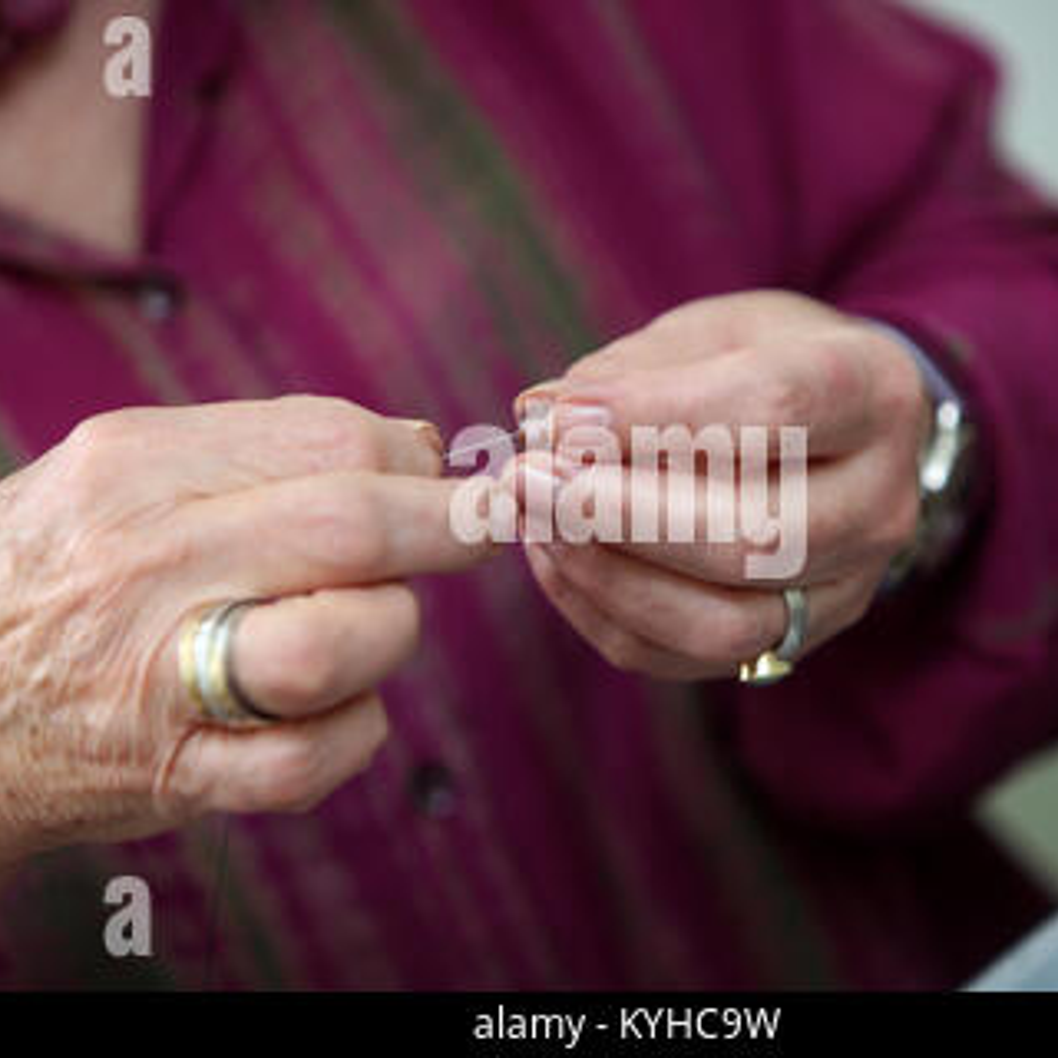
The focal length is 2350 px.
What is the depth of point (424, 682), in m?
0.552
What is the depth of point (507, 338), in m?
0.557
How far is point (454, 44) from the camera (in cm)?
58.5
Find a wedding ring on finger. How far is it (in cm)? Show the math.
Pixel: (216, 666)
Edge pixels: (209, 610), (226, 725)
Size in the image = sqrt((226 - 209)**2 + (725 - 610)**2) = 116 px
True size ~ 2.0 cm
Depth = focal length * true size / size in the image = 2350 * 2.0 / 116 = 40.5 cm
